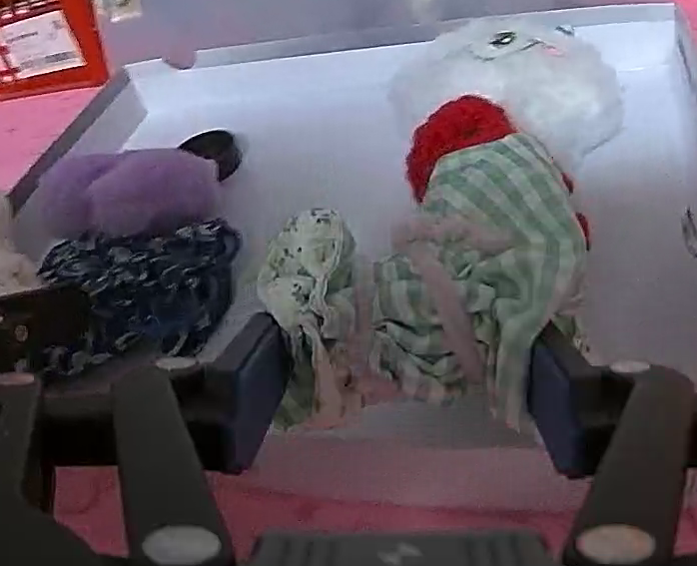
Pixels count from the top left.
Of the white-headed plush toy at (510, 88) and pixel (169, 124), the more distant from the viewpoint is pixel (169, 124).
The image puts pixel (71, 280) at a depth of 26.0 centimetres.
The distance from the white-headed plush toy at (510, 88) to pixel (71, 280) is 18.0 centimetres.
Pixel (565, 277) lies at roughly 13.2 centimetres from the camera.
